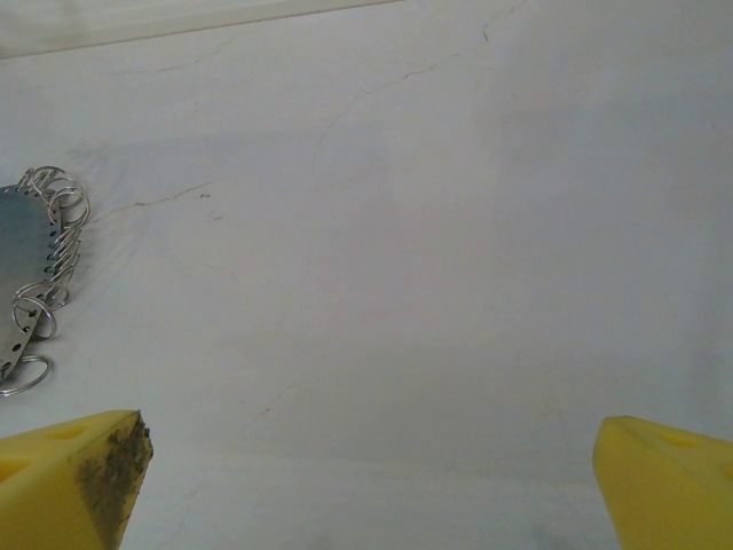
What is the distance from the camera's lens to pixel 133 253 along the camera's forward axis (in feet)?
0.800

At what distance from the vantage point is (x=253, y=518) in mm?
151

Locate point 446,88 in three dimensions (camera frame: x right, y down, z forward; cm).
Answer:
(5.2, -11.9, 28.6)

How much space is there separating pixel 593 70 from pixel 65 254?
32.8 centimetres

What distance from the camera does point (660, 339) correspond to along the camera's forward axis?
164 mm

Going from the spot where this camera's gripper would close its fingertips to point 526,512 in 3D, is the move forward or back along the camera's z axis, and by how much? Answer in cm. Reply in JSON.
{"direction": "forward", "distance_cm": 4.5}

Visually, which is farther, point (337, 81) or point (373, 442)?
point (337, 81)

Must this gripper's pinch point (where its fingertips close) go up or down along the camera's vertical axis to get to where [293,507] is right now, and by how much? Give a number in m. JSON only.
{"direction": "down", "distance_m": 0.045}

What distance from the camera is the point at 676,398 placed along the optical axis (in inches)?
5.95

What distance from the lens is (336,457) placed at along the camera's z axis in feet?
0.522

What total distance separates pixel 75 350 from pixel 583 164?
0.863 feet

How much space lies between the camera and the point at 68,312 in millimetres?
225

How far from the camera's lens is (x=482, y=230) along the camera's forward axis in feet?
0.692

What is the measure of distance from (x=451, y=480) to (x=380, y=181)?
0.505 feet

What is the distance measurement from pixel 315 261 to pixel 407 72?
0.167 m

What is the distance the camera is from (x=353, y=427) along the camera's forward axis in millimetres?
164

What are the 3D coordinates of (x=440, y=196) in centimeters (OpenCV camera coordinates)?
(3.9, -4.0, 22.9)

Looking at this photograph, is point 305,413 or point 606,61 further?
point 606,61

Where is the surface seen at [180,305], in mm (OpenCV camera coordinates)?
(-88, 15, 215)

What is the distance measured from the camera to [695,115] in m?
0.233

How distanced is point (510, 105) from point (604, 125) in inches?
2.08

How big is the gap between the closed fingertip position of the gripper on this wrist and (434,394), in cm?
7.8

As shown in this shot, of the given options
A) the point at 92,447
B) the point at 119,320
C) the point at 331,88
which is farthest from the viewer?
the point at 331,88

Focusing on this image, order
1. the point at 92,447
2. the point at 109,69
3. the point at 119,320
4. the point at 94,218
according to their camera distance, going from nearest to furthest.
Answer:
the point at 92,447
the point at 119,320
the point at 94,218
the point at 109,69

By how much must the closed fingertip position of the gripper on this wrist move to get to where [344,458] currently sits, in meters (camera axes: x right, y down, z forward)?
(-0.008, 0.031, 0.064)

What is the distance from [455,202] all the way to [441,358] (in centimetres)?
8.6

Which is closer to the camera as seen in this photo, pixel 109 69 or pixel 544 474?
pixel 544 474
